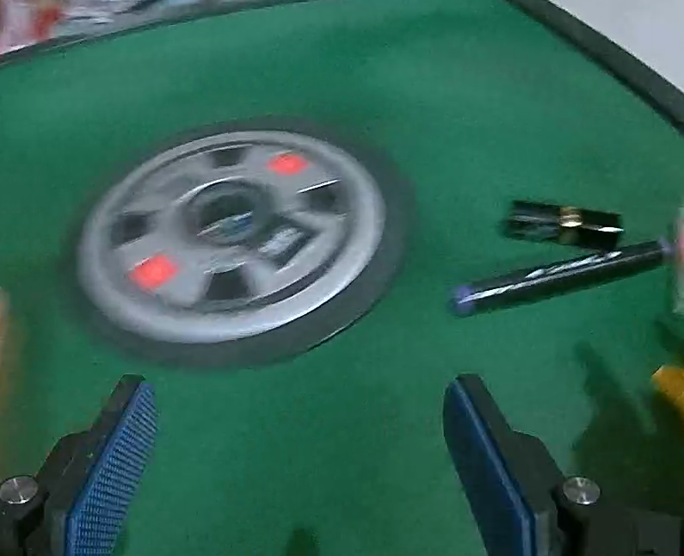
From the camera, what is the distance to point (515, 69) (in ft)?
1.46

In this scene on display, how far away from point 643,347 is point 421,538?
15.2 centimetres

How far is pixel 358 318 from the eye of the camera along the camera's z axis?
26.5 centimetres

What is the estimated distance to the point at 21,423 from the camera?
22.1 cm

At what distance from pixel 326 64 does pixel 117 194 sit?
0.753 ft

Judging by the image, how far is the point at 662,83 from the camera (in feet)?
1.38

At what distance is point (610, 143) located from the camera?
1.198ft

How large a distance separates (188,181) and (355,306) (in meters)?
0.15

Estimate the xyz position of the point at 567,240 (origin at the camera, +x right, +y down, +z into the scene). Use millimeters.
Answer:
(135, -21, 294)

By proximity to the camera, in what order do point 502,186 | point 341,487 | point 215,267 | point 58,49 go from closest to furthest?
point 341,487 → point 215,267 → point 502,186 → point 58,49

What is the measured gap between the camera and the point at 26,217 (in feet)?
1.07

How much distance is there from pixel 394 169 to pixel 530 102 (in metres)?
0.15

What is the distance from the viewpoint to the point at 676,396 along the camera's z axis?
212 millimetres

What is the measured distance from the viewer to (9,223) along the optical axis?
323mm

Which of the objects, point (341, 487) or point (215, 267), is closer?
point (341, 487)

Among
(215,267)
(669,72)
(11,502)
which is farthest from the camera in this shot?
(669,72)

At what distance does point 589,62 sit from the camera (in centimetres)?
46.0

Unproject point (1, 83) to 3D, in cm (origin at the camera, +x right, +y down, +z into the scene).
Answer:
(-39.4, -22.5, 49.3)

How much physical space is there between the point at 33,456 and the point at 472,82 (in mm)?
424

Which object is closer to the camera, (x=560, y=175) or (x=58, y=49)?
(x=560, y=175)

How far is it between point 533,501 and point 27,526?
0.254 feet

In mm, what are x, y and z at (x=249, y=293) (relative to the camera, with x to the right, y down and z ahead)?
(-48, 8, 275)

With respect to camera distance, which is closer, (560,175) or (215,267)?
(215,267)
